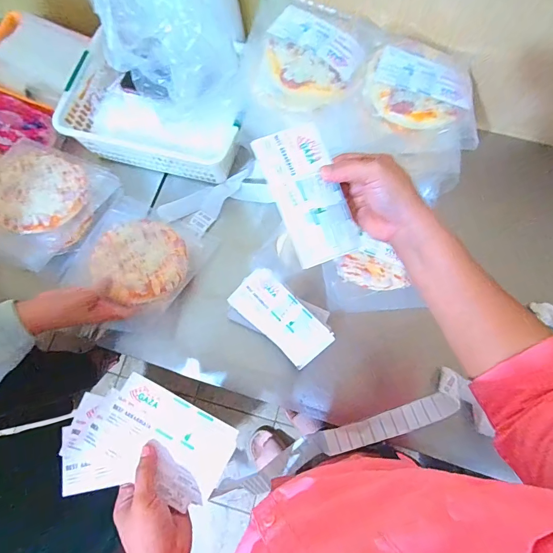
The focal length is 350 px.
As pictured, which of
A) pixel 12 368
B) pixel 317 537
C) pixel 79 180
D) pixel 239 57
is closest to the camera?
pixel 317 537

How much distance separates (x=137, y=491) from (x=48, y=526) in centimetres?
38.3

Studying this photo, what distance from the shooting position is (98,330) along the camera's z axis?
58.9 cm

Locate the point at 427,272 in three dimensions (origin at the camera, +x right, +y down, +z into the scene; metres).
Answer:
(0.145, -0.004, 0.333)

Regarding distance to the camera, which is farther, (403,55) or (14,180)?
(14,180)

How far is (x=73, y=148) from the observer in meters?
0.68

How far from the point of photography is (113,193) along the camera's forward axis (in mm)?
622

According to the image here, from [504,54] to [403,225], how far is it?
0.43m

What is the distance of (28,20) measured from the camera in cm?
70.7

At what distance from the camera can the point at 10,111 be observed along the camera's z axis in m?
0.65

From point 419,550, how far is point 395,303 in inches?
15.70

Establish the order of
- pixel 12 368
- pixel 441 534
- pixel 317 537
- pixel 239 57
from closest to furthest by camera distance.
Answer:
pixel 441 534
pixel 317 537
pixel 12 368
pixel 239 57

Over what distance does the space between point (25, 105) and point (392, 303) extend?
0.75m

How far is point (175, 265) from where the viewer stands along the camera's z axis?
56.8 cm

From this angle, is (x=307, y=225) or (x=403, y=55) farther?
(x=403, y=55)

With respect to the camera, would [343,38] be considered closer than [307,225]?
No

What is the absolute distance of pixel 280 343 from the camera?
530mm

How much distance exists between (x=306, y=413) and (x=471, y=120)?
0.49 metres

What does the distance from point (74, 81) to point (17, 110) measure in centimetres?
13.2

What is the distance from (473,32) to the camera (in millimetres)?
514

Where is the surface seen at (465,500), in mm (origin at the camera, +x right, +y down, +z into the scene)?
(119, 141, 219)

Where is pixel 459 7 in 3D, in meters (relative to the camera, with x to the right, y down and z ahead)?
(0.255, -0.375, 0.484)

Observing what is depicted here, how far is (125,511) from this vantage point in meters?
0.34
